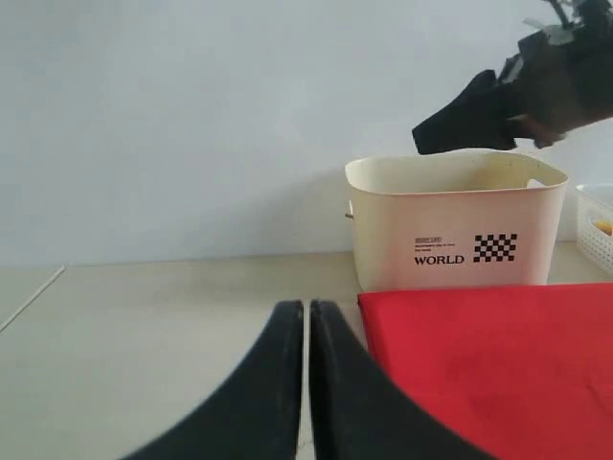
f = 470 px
[request] Whether the red cloth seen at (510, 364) is to the gripper's right.
[reply] Yes.
[request] in gripper frame, up/down to the red cloth? Measure in mm. Roughly is fine. Use signs: + is down.
[reply] +211
[request] How far forward until the jaws are level with the red cloth? Measure in mm. Roughly is fine.
[reply] 254
